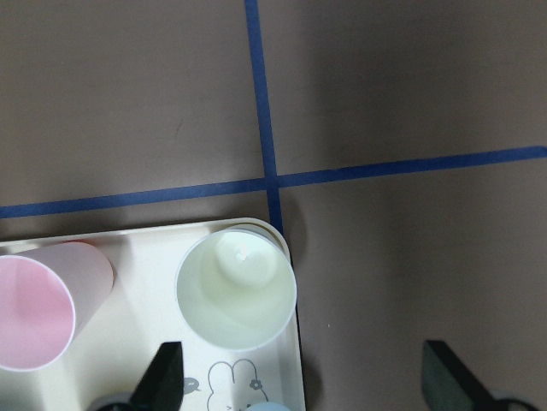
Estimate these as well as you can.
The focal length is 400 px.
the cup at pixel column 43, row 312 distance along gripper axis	5.3 inches
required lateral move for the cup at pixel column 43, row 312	Left
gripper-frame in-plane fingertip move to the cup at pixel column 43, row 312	Left 7.5 inches / down 1.5 inches
